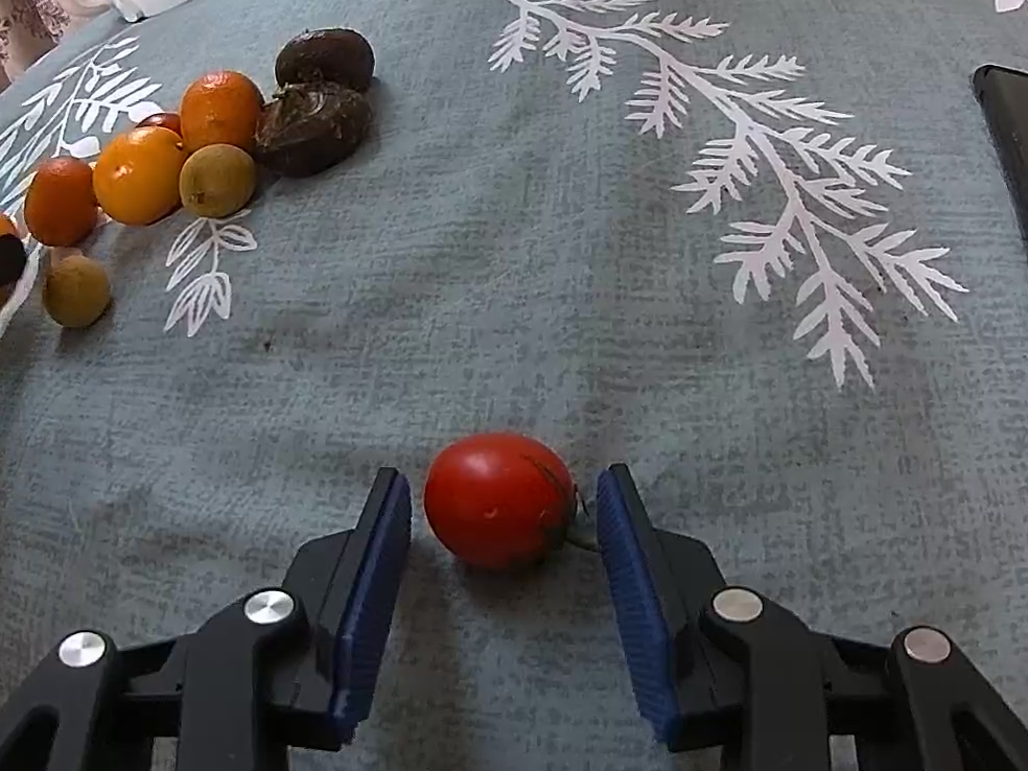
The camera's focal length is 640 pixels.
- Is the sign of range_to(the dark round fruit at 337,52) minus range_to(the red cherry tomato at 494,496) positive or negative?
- Positive.
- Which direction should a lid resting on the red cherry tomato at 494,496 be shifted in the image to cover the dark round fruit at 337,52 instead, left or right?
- Left.
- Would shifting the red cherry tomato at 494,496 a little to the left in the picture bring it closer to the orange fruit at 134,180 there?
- Yes.
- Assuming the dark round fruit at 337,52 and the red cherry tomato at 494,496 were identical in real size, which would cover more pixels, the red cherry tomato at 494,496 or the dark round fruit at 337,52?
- The red cherry tomato.
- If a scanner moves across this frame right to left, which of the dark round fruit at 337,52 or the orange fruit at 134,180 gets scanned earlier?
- The dark round fruit.
